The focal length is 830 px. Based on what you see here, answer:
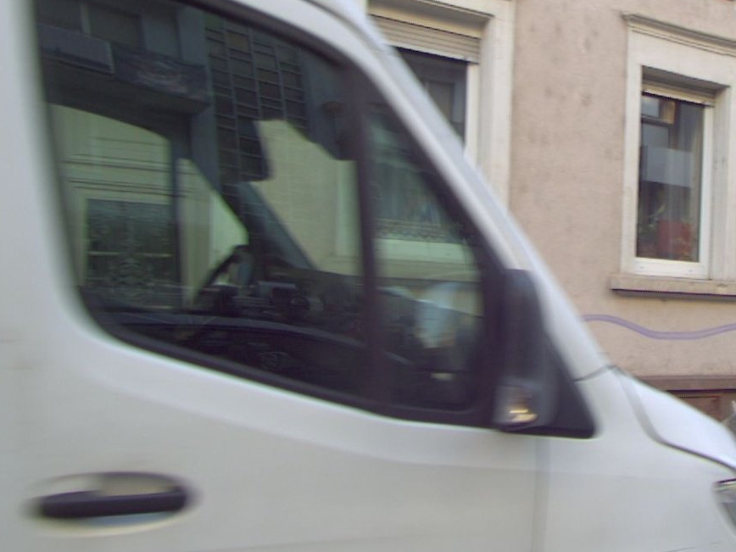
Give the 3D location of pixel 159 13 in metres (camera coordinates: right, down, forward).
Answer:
(-0.36, -0.45, 1.61)

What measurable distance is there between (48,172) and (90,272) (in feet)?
0.56

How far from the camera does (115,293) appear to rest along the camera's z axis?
150 cm

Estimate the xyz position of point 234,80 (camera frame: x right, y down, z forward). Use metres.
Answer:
(-0.23, -0.34, 1.60)

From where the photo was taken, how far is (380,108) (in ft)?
5.37

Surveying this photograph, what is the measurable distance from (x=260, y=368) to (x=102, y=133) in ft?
1.53

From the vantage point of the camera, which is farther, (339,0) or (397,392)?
(397,392)

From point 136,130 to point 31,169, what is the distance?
18 centimetres

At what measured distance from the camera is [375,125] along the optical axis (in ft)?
5.66

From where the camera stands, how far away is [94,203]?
4.81 ft

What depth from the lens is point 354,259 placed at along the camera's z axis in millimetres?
1590

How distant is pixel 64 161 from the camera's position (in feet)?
4.79

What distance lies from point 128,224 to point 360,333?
45 cm

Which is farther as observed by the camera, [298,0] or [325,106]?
[325,106]

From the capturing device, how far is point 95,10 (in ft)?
5.02

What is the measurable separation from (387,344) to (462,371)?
185 millimetres

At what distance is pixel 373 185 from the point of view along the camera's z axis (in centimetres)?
172

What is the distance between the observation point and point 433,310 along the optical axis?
1.74m

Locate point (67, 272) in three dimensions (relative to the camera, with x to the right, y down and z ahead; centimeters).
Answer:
(-48, 0, 146)

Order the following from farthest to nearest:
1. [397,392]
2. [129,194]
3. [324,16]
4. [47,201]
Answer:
[397,392] > [324,16] > [129,194] > [47,201]

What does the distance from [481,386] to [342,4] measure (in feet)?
2.50

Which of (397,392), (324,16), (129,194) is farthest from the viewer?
(397,392)

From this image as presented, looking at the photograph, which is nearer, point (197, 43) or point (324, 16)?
point (197, 43)
